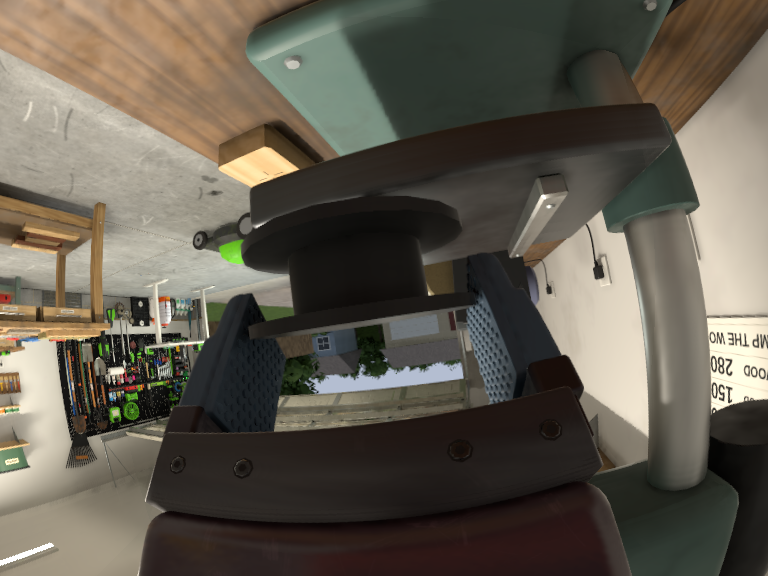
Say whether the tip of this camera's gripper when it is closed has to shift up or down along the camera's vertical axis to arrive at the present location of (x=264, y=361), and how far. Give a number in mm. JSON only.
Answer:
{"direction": "down", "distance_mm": 18}

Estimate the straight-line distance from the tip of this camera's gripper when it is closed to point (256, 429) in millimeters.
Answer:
59

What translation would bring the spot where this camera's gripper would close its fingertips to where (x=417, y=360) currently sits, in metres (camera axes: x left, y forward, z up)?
(-3.250, 32.739, -7.009)

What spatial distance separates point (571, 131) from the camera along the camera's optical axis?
0.421ft

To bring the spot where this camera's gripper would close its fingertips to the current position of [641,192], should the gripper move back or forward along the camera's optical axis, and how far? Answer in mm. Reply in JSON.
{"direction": "forward", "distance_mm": 52}

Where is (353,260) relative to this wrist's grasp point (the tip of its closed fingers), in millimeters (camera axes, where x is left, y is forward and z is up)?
(2, -31, 17)

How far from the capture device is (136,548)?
2110 mm

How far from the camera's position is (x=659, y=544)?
0.133 m

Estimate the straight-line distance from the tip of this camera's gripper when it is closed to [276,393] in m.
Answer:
0.047

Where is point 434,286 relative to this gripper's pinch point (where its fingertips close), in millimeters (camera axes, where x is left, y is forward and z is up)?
(-88, 421, 12)

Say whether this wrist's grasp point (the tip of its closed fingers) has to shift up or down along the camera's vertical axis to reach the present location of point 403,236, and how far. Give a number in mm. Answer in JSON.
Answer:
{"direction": "up", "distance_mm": 26}

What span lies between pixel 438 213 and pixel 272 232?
4.7cm

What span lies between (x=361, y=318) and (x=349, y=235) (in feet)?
0.098

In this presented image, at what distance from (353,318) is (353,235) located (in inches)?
1.16

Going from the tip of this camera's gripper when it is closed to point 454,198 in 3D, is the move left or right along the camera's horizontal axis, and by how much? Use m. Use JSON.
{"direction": "right", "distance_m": 0.043}

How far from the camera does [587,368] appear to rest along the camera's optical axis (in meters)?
1.172

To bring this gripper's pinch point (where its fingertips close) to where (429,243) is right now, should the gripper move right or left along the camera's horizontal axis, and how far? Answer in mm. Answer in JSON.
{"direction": "right", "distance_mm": 24}

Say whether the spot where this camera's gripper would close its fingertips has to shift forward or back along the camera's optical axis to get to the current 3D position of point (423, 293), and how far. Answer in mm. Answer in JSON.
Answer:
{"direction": "back", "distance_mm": 20}

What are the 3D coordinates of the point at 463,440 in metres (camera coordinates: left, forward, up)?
(-0.015, 0.059, -0.028)

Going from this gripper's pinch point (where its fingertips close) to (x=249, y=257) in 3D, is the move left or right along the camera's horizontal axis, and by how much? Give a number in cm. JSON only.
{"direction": "left", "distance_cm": 3.8}
